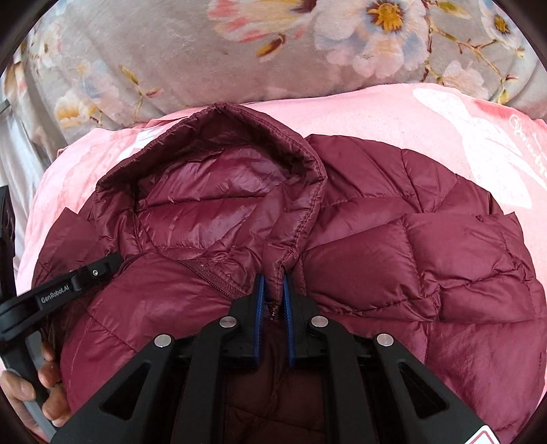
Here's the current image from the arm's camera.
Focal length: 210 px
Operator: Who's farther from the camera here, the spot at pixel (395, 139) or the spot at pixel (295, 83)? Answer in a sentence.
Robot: Comparing the spot at pixel (395, 139) with the spot at pixel (295, 83), the object at greater depth is the spot at pixel (295, 83).
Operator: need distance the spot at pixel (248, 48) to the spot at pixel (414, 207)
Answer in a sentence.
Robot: From the spot at pixel (248, 48) to the spot at pixel (414, 207) it is 32.2 cm.
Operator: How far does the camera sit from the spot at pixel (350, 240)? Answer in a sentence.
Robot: The camera is separated from the spot at pixel (350, 240) by 11.6 cm.
